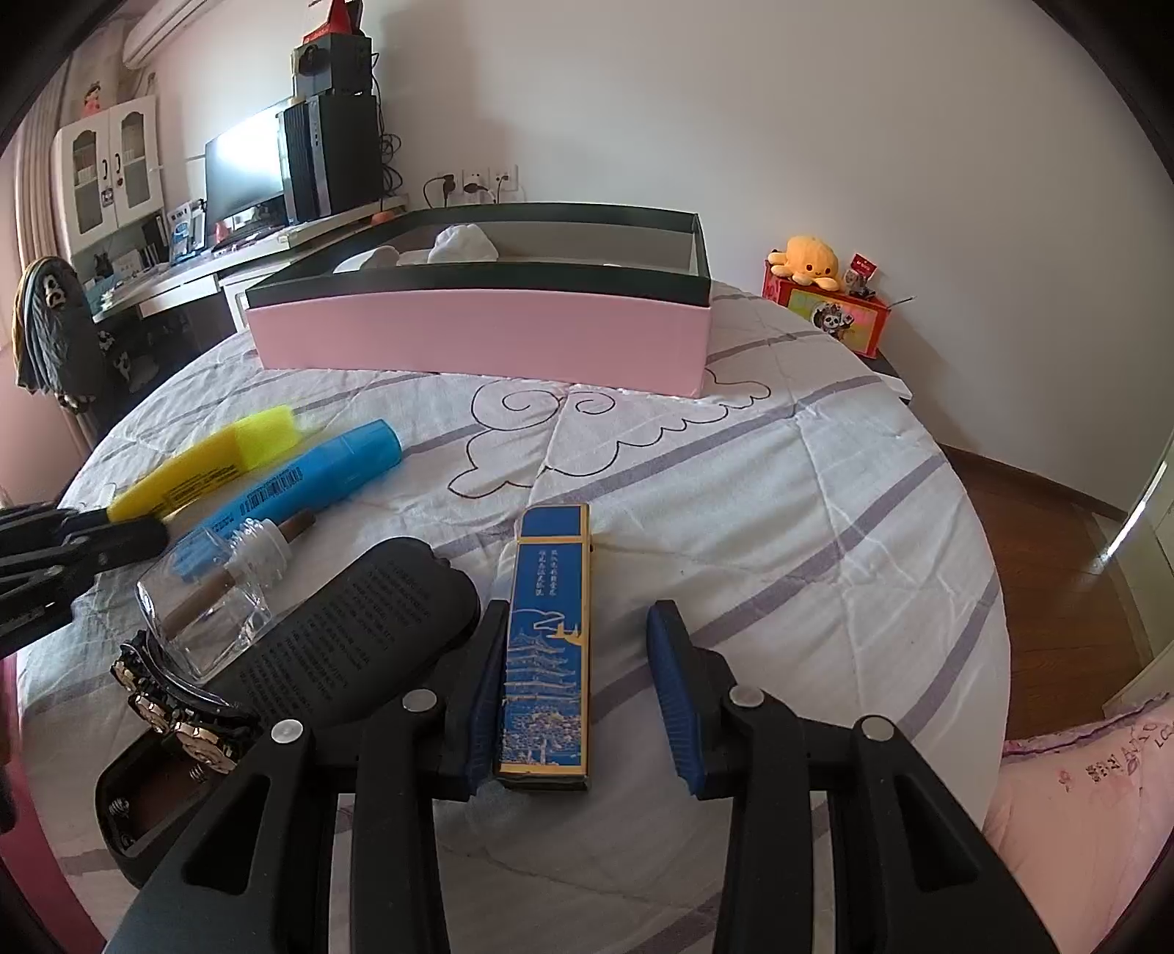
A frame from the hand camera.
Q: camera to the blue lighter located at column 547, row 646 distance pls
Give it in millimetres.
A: 99 millimetres
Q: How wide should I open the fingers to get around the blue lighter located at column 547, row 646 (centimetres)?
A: 1.9 centimetres
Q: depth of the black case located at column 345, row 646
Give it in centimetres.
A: 10.3 centimetres
